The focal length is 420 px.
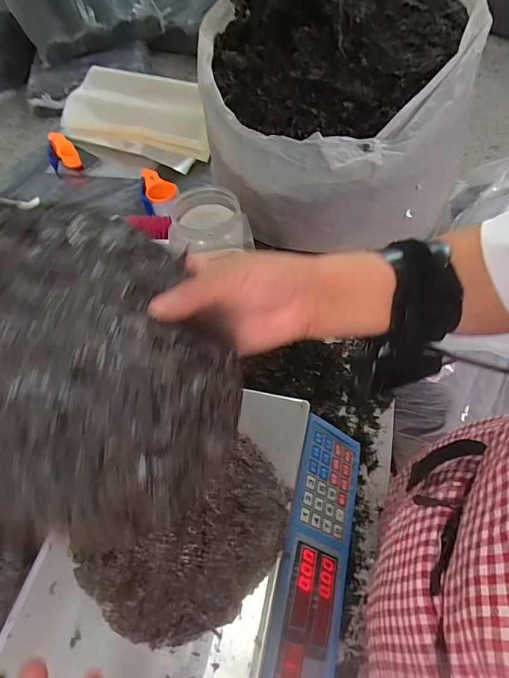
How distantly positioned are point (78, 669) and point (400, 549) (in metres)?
0.282

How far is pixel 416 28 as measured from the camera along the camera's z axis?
0.691 m

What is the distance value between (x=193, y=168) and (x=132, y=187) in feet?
0.588

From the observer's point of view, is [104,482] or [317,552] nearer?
[104,482]

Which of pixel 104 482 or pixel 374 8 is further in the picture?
pixel 374 8

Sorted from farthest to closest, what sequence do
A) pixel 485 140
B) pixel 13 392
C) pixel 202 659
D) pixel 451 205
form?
pixel 485 140 > pixel 451 205 > pixel 202 659 > pixel 13 392

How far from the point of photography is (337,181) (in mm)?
650

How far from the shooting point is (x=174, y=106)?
46.49 inches

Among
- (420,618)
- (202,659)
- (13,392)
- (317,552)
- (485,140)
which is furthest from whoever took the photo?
(485,140)

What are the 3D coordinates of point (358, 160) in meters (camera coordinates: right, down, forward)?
(0.157, -0.268, 0.624)

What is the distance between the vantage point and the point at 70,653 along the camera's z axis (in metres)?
0.351

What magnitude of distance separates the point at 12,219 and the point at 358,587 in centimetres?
55.1

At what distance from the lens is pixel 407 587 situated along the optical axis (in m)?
0.294

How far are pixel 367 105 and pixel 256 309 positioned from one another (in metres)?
0.618

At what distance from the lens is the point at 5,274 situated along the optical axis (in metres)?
0.209

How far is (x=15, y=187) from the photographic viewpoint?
122.5 centimetres

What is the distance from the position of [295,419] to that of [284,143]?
1.294ft

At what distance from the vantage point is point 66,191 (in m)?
1.209

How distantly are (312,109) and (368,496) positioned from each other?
0.664 meters

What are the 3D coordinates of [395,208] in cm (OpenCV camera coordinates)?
(25.2, -23.3, 74.4)

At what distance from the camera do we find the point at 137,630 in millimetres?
344

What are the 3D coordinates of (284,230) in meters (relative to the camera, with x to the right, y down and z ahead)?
(0.057, -0.207, 0.791)

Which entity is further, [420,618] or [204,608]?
[204,608]
